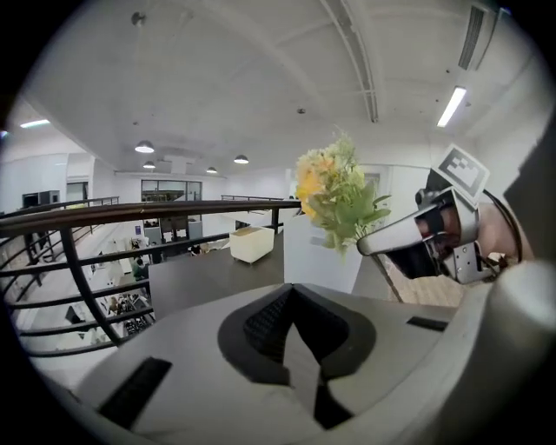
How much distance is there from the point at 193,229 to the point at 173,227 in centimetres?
105.5

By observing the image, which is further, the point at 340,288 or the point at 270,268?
the point at 270,268

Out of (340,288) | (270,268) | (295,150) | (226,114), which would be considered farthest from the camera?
(295,150)

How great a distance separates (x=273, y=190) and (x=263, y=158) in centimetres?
134.6

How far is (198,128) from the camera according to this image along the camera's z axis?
3.029 metres

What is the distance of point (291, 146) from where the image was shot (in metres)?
4.045

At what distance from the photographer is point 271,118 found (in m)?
3.126

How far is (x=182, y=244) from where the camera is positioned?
0.587 meters

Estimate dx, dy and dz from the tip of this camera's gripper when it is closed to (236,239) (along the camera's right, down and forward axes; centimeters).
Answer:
(-22.7, 2.7, 44.3)

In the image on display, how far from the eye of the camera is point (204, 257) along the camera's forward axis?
564mm

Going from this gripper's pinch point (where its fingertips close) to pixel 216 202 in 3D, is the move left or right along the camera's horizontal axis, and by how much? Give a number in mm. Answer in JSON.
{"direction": "left", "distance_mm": 396}

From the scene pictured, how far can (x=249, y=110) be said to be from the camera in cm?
273.4

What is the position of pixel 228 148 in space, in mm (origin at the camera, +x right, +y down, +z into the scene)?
(-2309, -2954, 4606)

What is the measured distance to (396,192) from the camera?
3.116 meters

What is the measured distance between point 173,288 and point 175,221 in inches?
291.35

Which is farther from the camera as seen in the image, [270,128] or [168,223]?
[168,223]

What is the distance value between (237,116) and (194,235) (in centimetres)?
610.8

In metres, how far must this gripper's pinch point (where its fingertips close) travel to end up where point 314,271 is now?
0.287

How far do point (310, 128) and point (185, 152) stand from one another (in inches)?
192.19

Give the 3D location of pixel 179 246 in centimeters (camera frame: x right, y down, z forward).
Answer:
(-56.6, 13.3, 57.2)

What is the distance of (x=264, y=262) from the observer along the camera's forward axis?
59.0cm

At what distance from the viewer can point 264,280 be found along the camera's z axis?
0.456 m

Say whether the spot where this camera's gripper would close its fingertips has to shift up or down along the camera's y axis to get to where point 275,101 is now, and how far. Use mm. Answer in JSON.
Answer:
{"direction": "up", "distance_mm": 2949}

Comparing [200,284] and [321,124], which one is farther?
[321,124]

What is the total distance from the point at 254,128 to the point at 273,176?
1.825 m

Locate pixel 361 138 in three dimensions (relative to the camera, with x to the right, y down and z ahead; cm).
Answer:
(211.1, -232.2, 299.4)

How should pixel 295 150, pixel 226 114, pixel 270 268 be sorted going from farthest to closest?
pixel 295 150
pixel 226 114
pixel 270 268
